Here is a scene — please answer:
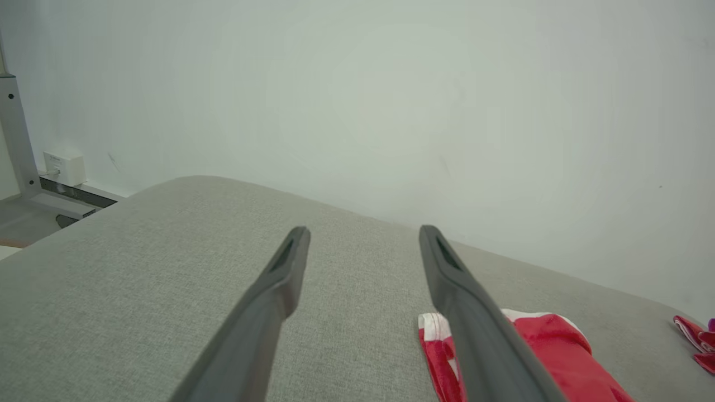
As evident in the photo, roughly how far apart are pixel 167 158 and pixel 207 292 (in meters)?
0.641

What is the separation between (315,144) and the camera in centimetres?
66.8

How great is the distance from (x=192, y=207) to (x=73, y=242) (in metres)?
0.120

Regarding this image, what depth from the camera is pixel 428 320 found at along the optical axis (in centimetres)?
23.7

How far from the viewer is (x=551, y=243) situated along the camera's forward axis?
28.19 inches

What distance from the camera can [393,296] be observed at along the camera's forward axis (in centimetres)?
28.2

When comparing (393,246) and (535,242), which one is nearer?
(393,246)

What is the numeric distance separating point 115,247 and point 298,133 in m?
0.459

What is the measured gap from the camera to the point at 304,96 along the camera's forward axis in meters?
0.625

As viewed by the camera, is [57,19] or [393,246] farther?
[57,19]

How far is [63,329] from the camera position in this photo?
17.7 cm

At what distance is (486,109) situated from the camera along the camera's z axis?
23.56 inches

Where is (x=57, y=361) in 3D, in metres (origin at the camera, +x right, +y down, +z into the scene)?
(-0.186, 0.104, 0.159)

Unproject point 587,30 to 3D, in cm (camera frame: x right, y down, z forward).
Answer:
(46.8, -33.2, 52.0)

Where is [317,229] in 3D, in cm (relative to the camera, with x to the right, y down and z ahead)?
(-5.1, 4.7, 37.1)

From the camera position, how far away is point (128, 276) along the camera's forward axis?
0.756 feet

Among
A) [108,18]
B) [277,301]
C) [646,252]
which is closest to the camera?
[277,301]

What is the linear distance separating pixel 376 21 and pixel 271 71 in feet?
0.830

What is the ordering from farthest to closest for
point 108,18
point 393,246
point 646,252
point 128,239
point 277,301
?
1. point 646,252
2. point 108,18
3. point 393,246
4. point 128,239
5. point 277,301

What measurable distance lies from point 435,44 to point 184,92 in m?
0.588

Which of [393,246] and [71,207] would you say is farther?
[71,207]

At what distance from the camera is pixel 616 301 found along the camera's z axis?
0.424m

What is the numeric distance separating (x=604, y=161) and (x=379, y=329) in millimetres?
707
